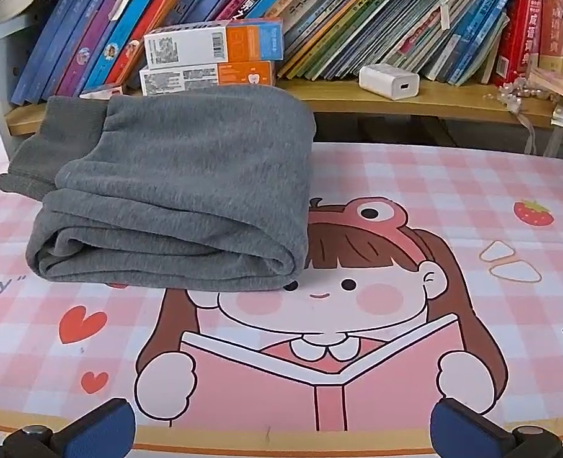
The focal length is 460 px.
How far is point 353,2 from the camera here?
0.47m

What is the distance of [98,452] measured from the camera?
0.10m

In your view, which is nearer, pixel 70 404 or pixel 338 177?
pixel 70 404

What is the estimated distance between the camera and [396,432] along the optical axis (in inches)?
7.92

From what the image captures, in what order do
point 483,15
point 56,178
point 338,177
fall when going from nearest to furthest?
point 56,178
point 338,177
point 483,15

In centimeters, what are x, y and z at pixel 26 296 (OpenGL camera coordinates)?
(-18.3, -4.4, -29.4)

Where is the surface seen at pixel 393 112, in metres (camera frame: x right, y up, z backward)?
(0.117, 0.125, -0.470)

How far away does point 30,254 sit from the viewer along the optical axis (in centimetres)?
28.9

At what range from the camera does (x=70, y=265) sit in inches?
11.74

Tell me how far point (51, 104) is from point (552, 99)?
525mm

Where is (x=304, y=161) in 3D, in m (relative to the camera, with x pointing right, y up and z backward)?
(0.015, 0.046, -0.314)

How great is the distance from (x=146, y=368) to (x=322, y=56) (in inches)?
15.90

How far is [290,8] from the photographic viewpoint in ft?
1.57

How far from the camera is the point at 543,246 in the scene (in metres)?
0.32

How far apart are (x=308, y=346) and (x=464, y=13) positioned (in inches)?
16.94

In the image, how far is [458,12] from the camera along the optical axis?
18.19 inches

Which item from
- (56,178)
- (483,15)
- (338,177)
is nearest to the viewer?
(56,178)

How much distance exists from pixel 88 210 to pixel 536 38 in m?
0.53

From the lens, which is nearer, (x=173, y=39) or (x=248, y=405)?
(x=248, y=405)

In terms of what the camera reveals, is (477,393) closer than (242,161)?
Yes

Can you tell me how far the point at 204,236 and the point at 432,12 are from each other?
0.39 metres

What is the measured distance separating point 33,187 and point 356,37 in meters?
0.38

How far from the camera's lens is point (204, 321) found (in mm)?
269
